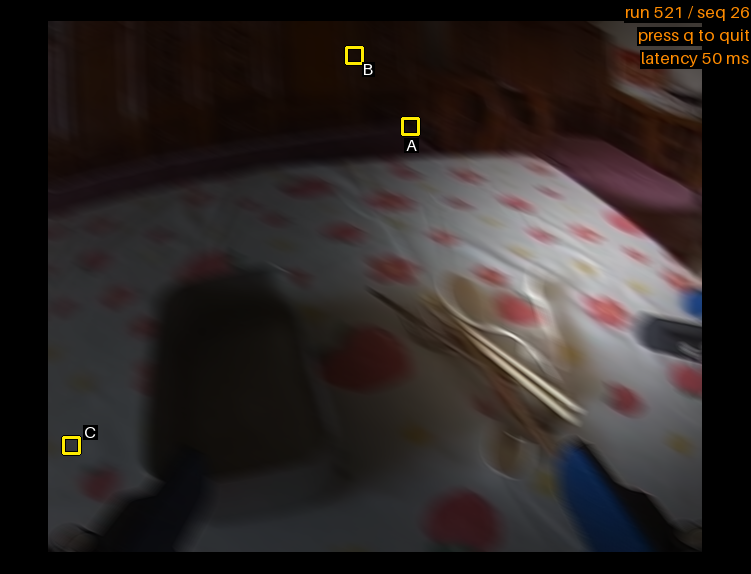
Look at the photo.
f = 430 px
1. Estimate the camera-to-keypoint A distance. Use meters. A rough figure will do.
1.33 m
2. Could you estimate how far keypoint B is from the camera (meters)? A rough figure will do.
1.24 m
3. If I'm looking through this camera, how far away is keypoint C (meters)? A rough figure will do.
0.27 m
